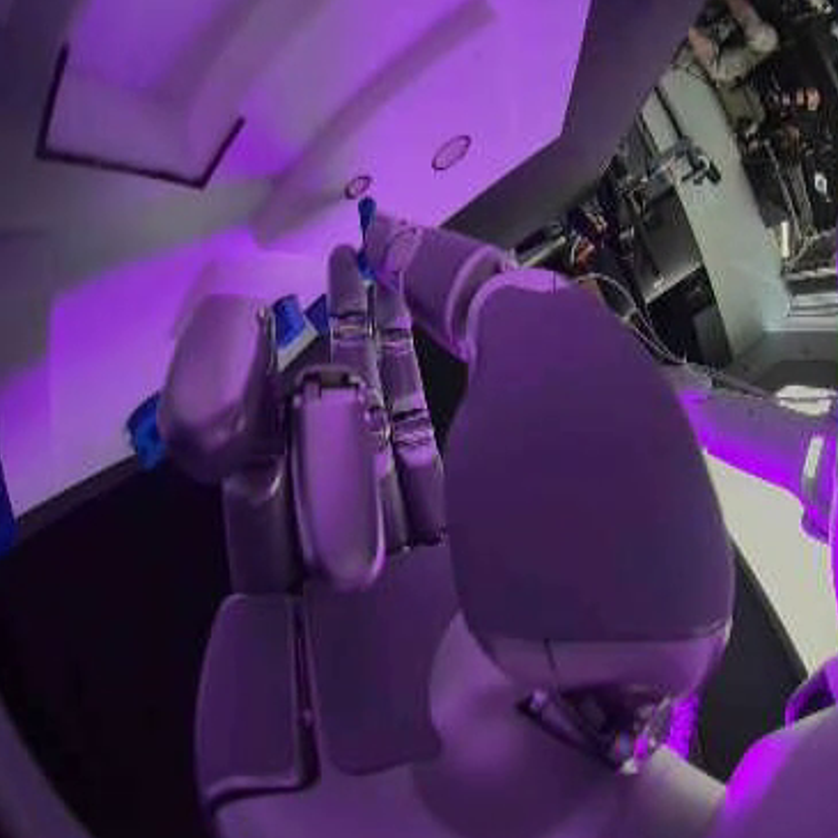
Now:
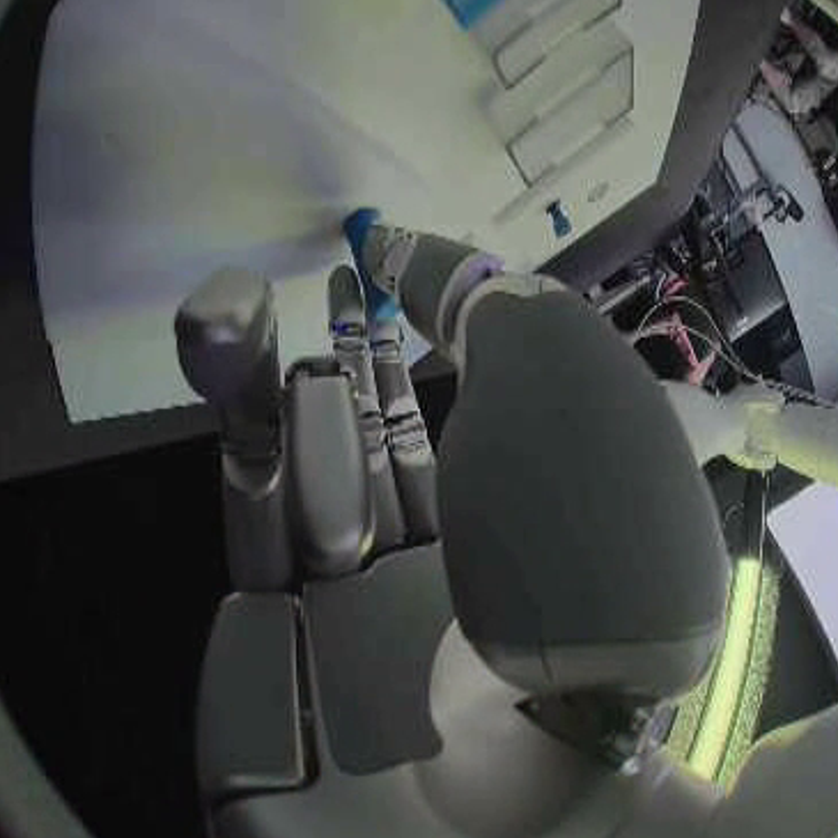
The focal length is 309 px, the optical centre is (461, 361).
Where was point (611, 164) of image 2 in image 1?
[470, 104]
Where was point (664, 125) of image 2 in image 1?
[568, 41]
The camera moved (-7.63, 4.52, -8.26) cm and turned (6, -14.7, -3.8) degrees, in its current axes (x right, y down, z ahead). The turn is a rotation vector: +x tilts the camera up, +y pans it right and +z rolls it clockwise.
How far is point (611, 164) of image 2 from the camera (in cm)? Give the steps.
In image 1: (470, 104)
Lens distortion: too large to triangulate
Depth ≈ 20.6 cm
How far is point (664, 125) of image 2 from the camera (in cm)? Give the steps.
In image 1: (568, 41)
Lens distortion: too large to triangulate
Depth ≈ 19.2 cm
